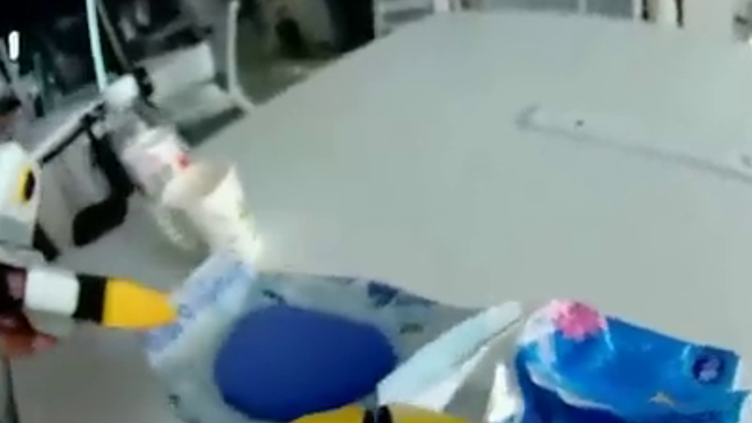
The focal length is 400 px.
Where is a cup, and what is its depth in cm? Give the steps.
Position in the image: (217, 200)
Edge pixels: (200, 234), (241, 187)
Size in the image = √((241 − 200)² + (234 − 187)²) = 62 px
True size ≈ 4.8 cm
Depth = focal length × true size ÷ size in the image = 400 × 4.8 ÷ 62 = 31.0 cm
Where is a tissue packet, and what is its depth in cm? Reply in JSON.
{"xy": [617, 416], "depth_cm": 14.2}
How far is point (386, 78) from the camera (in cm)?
60.5
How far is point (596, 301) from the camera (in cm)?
21.6
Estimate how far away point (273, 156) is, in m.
0.48
